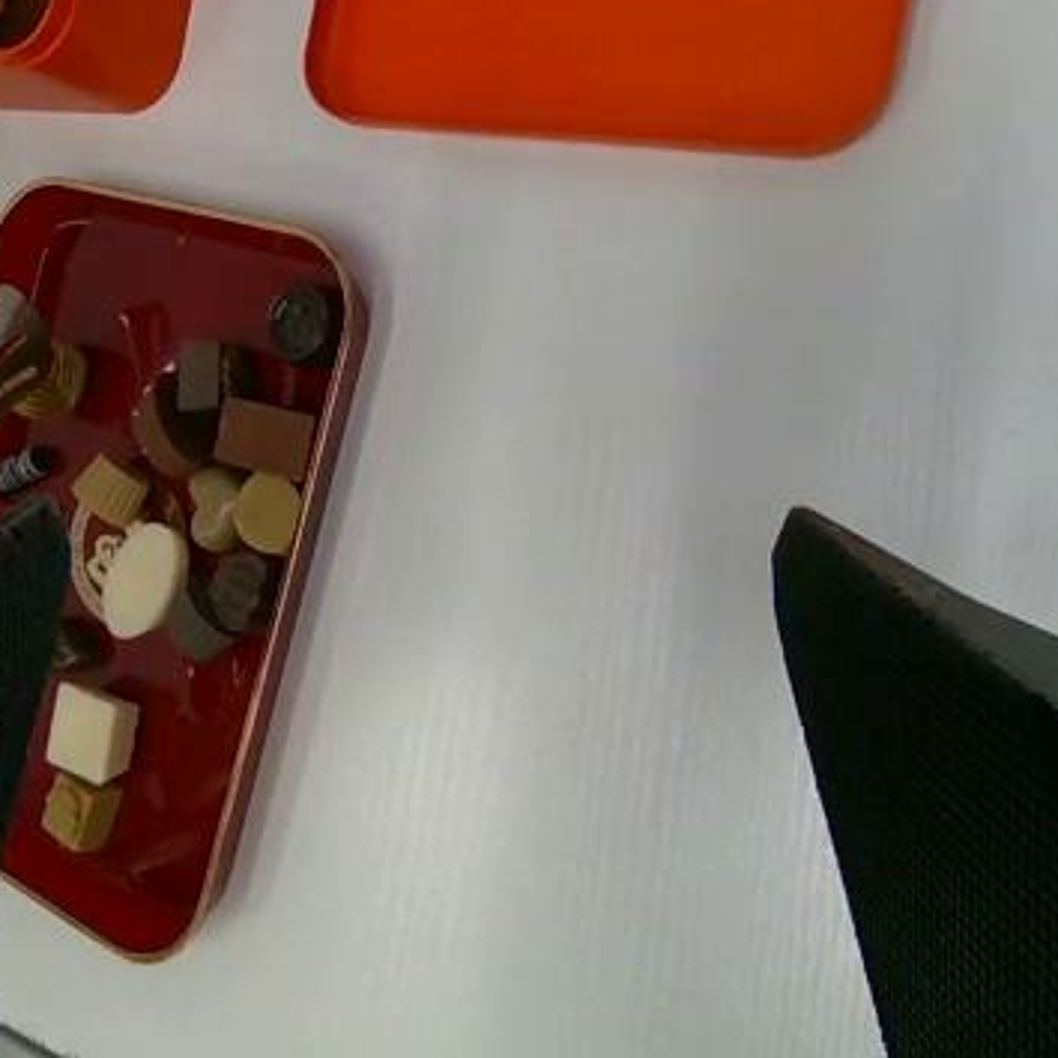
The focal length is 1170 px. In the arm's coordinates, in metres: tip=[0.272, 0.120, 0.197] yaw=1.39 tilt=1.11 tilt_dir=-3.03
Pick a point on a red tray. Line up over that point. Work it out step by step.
Red tray: pixel (124, 273)
Going straight down, the gripper lands at: (767, 555)
Error right in the picture ~ -0.225 m
Error up in the picture ~ 0.100 m
Picture right, in the arm's axes = (cos(yaw), sin(yaw)) = (cos(1.39), sin(1.39)) = (0.180, 0.984)
Picture up, in the arm's axes = (-sin(yaw), cos(yaw)) = (-0.984, 0.180)
Move = error right * picture right + error up * picture up = -0.225 * (0.180, 0.984) + 0.100 * (-0.984, 0.180) = (-0.139, -0.203) m
Target = tip + move = (0.272, 0.120) + (-0.139, -0.203) = (0.133, -0.083) m
Distance to move = sqrt((-0.139)**2 + (-0.203)**2) = 0.246 m
Lined up before the move (within 0.02 m)? 0.246 >= 0.02, so no
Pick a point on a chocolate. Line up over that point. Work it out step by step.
Chocolate: pixel (264, 437)
Going straight down, the gripper lands at: (767, 555)
Error right in the picture ~ -0.149 m
Error up in the picture ~ 0.036 m
Picture right, in the arm's axes = (cos(yaw), sin(yaw)) = (cos(1.39), sin(1.39)) = (0.180, 0.984)
Picture up, in the arm's axes = (-sin(yaw), cos(yaw)) = (-0.984, 0.180)
Move = error right * picture right + error up * picture up = -0.149 * (0.180, 0.984) + 0.036 * (-0.984, 0.180) = (-0.062, -0.140) m
Target = tip + move = (0.272, 0.120) + (-0.062, -0.140) = (0.210, -0.020) m
Distance to move = sqrt((-0.062)**2 + (-0.140)**2) = 0.153 m
Lined up before the move (within 0.02 m)? 0.153 >= 0.02, so no
